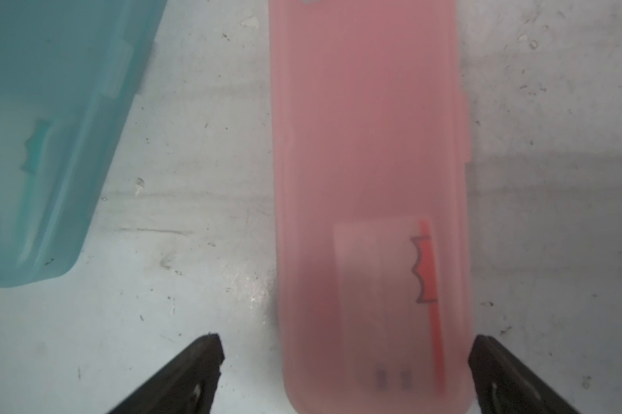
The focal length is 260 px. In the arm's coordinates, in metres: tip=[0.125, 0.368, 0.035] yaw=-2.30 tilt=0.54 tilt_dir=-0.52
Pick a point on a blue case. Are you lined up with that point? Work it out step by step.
Blue case: at (70, 21)
Spot straight below the gripper: (354, 328)
Offset right in the image: about -0.126 m
Offset up in the image: about 0.126 m
Image right, in the arm's axes = (cos(yaw), sin(yaw)) = (cos(-2.30), sin(-2.30)) = (-0.666, -0.746)
Image up, in the arm's axes = (-sin(yaw), cos(yaw)) = (0.746, -0.666)
Move = offset right * image right + offset up * image up = -0.126 * (-0.666, -0.746) + 0.126 * (0.746, -0.666) = (0.178, 0.010) m
New position = tip + move = (0.125, 0.368) + (0.178, 0.010) = (0.303, 0.378) m
Length of the move = sqrt(0.178^2 + 0.010^2) = 0.178 m
Lined up (within 0.02 m)? 0.178 >= 0.02, so no
